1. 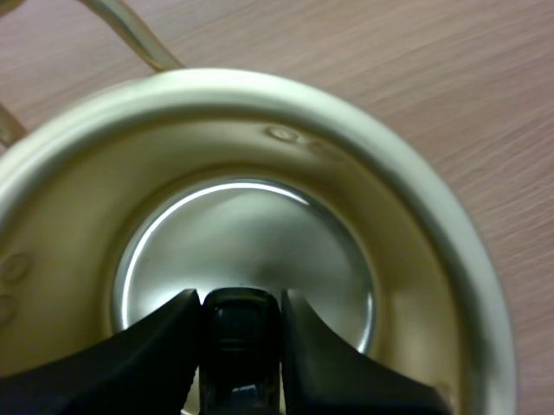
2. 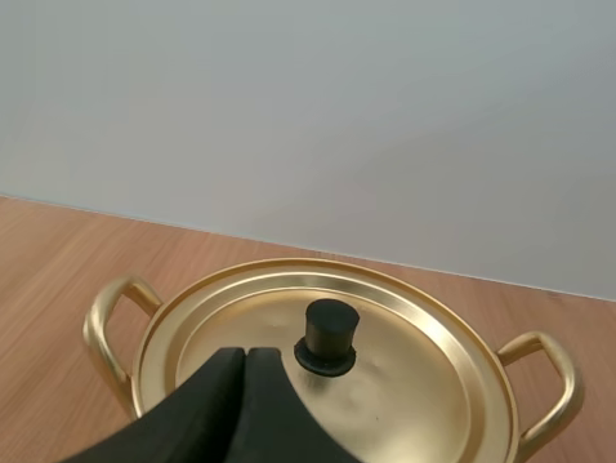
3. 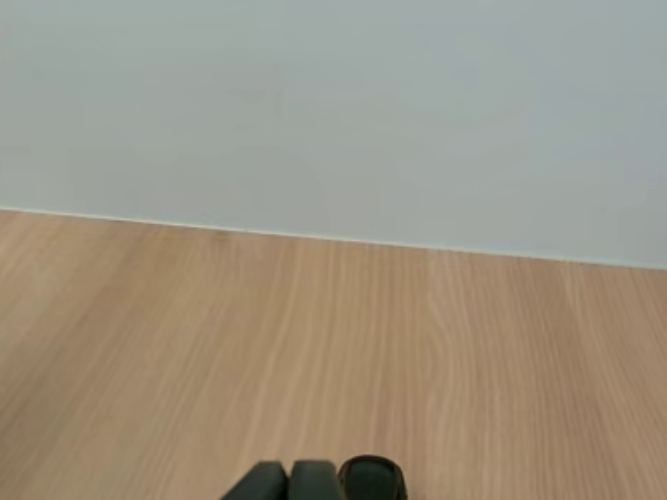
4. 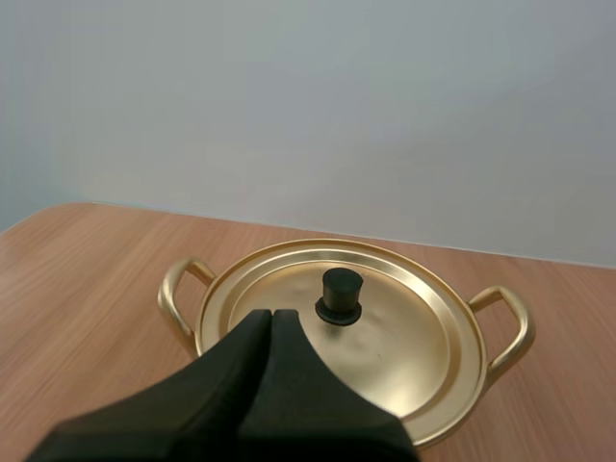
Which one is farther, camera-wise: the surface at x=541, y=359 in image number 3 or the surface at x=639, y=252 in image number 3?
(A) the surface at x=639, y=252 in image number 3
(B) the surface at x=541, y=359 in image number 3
(A) the surface at x=639, y=252 in image number 3
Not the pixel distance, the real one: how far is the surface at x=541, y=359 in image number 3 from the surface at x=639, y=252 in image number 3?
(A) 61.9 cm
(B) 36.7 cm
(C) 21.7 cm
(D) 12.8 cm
(D) 12.8 cm
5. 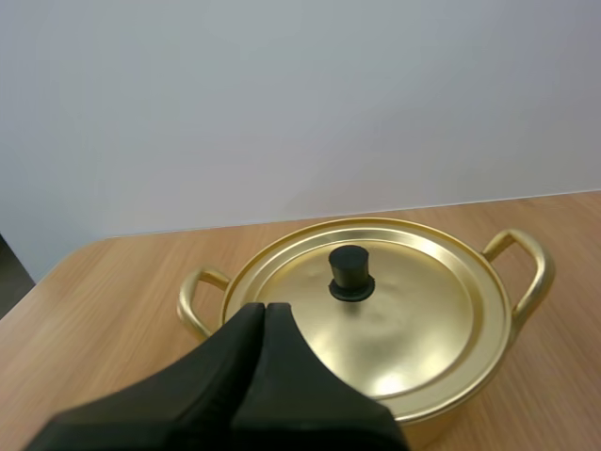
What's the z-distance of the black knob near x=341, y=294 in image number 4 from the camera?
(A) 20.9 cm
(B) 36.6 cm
(A) 20.9 cm
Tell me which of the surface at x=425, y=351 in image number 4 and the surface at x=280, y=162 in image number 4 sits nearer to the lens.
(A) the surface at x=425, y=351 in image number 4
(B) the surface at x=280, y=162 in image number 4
(A) the surface at x=425, y=351 in image number 4
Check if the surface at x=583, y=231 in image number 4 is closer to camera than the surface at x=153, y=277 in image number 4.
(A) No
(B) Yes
(A) No
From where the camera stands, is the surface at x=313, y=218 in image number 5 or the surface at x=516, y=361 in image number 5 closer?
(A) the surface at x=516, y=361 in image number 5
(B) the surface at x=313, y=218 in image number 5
(A) the surface at x=516, y=361 in image number 5
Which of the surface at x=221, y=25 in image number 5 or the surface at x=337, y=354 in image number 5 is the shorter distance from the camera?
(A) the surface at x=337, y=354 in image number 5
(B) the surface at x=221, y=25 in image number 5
(A) the surface at x=337, y=354 in image number 5
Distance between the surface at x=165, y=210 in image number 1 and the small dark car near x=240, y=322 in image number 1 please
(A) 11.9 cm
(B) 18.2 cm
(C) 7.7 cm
(C) 7.7 cm
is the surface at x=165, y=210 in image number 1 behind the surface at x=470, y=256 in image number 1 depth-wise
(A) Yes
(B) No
(A) Yes
